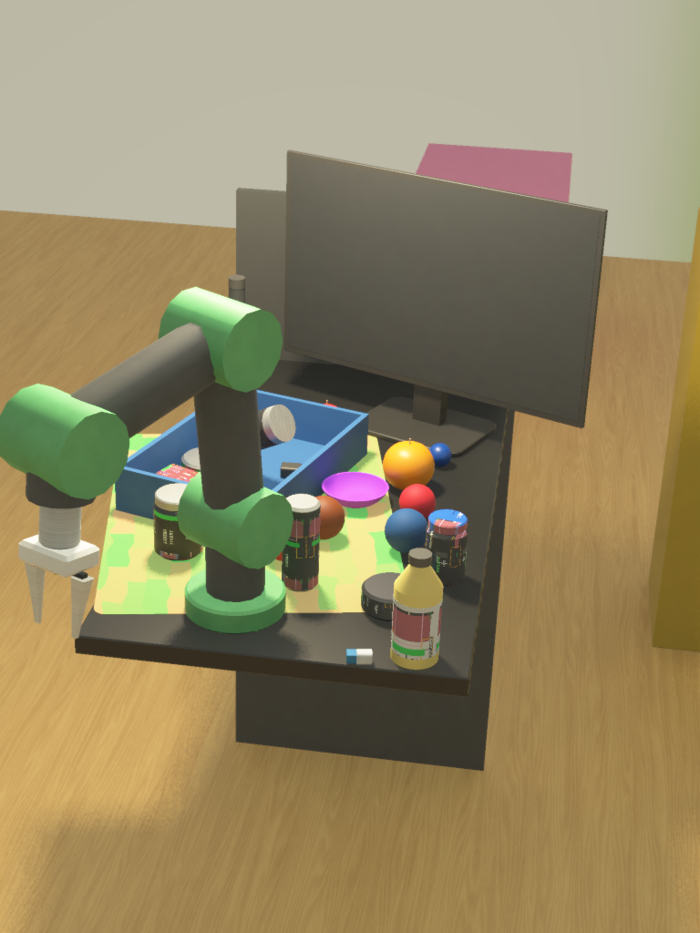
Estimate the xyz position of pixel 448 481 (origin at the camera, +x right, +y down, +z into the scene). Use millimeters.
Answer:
(163, 25, 2516)

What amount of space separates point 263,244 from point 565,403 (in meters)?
0.708

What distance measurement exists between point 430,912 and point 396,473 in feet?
3.191

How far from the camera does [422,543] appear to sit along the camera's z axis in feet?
7.434

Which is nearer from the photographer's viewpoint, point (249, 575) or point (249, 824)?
point (249, 575)

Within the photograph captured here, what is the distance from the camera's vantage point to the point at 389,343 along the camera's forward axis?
267.7 cm

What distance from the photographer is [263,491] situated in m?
2.021

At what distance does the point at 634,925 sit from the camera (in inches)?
114.32

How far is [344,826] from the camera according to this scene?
313.9 cm

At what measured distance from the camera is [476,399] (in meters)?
2.621

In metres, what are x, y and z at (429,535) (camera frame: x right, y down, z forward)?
(0.114, 0.098, 2.176)

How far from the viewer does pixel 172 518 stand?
7.240 ft

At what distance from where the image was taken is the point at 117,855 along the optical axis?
303.7cm

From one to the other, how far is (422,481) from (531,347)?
0.980ft

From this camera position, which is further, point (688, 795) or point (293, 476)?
point (688, 795)

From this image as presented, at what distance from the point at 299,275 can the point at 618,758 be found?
4.500ft

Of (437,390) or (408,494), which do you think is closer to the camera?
(408,494)

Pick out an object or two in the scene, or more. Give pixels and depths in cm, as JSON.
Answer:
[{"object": "plug", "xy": [359, 656], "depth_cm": 199.9}, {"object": "bottle", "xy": [416, 613], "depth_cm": 196.5}]
